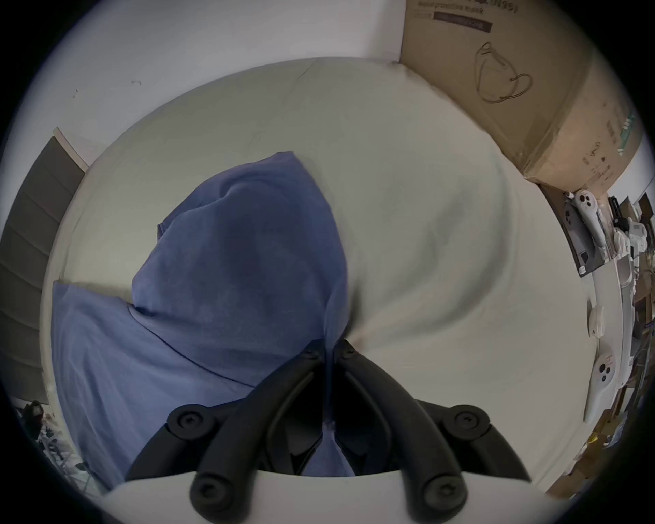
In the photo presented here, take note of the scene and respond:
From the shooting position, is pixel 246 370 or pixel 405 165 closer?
pixel 246 370

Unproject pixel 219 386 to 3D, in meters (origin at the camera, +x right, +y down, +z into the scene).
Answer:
(-0.071, 0.081, 0.097)

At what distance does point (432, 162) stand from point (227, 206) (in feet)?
0.621

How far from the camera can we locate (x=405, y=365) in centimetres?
9.8

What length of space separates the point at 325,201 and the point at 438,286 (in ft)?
0.323

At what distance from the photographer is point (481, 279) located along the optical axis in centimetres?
11.4

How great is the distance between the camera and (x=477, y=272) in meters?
0.116

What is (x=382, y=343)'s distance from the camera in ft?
0.339

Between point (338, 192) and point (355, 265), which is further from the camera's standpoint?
point (338, 192)

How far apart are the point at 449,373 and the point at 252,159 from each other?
0.236 metres

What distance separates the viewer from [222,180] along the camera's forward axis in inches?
5.37

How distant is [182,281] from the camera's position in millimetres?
115

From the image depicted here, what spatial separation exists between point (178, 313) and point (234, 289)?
1.99 inches

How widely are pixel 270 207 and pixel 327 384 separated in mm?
119

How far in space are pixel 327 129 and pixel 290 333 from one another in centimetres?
20.0

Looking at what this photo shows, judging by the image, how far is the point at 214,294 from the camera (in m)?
0.115

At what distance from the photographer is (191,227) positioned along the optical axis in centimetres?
12.3

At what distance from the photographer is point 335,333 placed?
105 mm

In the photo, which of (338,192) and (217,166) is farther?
(217,166)

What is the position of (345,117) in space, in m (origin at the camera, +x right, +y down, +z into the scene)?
(0.021, -0.172, 0.189)

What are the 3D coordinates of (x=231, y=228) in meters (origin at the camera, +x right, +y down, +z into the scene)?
(-0.068, -0.024, 0.126)

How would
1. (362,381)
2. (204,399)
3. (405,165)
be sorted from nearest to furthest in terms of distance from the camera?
(362,381) < (204,399) < (405,165)

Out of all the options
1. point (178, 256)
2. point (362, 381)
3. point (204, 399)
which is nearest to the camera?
point (362, 381)
